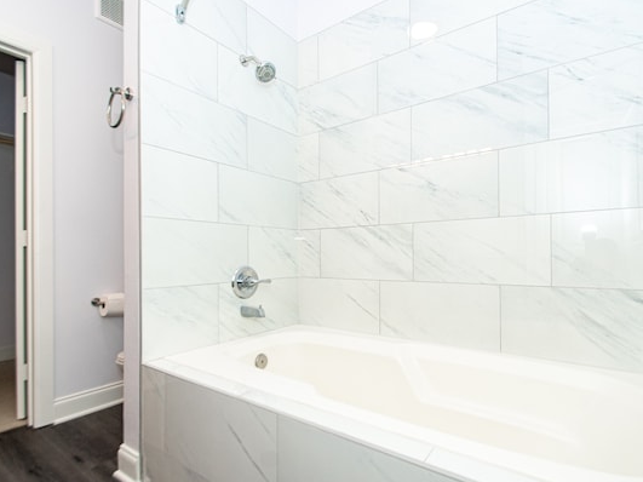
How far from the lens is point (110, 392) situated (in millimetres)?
2049

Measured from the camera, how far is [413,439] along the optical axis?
2.22 ft

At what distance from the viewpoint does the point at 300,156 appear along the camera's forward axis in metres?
1.99

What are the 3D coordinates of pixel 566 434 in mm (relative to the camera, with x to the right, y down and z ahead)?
(822, 648, 1032)

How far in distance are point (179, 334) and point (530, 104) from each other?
1.71 meters

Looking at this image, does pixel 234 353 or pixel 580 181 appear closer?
pixel 580 181

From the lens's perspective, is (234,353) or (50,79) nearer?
(234,353)

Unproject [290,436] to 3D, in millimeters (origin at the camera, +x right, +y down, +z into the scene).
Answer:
(-76, 494, 824)

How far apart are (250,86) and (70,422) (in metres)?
2.04

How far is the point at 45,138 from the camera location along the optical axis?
185 centimetres

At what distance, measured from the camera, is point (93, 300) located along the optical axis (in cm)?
201

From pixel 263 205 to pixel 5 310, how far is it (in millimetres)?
2884

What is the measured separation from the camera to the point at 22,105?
187 centimetres

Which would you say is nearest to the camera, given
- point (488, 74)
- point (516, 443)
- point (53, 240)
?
point (516, 443)

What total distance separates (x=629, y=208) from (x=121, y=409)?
2.66 meters

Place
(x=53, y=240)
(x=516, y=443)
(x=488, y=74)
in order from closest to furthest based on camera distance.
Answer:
(x=516, y=443) → (x=488, y=74) → (x=53, y=240)

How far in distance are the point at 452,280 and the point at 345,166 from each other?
2.68ft

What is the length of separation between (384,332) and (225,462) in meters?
0.89

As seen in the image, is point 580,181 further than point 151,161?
No

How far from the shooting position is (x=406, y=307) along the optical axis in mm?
1542

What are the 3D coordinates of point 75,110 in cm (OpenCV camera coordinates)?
(-140, -74, 199)

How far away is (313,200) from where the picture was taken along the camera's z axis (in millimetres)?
1925

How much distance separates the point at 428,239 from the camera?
1.48 metres
